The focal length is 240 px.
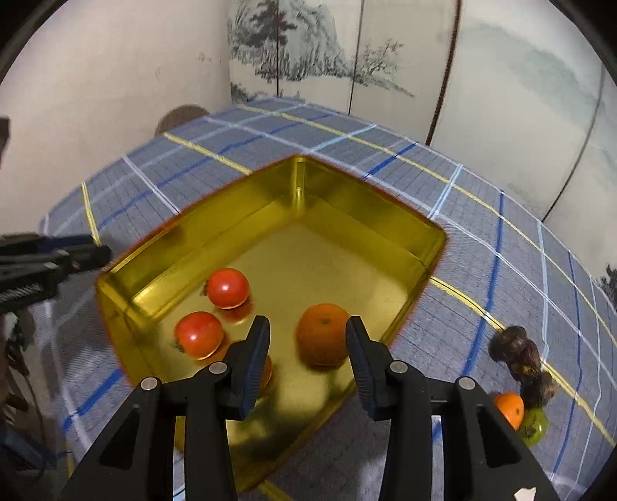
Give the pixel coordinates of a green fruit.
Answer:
(535, 426)

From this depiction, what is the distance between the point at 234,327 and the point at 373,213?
0.535ft

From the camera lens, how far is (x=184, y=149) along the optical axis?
35.4 centimetres

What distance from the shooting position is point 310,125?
0.42 m

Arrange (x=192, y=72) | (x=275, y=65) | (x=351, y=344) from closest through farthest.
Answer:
1. (x=351, y=344)
2. (x=275, y=65)
3. (x=192, y=72)

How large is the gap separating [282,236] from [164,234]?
0.11 meters

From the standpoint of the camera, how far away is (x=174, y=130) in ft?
1.39

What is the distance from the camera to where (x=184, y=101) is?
1.19m

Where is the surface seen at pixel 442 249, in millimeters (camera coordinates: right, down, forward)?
(108, -10, 166)

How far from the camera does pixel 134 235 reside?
0.726 feet

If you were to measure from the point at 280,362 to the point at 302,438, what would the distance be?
5.6cm

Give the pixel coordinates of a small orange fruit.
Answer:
(510, 409)

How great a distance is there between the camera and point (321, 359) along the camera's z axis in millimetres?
140

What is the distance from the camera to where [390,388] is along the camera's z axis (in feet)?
0.22

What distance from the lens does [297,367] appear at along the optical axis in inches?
5.99

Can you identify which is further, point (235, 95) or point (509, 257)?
point (235, 95)

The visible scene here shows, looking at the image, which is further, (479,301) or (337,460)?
(479,301)

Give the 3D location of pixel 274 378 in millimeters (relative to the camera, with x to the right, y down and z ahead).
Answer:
(-21, 79, 146)

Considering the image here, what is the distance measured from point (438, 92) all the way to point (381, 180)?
580mm
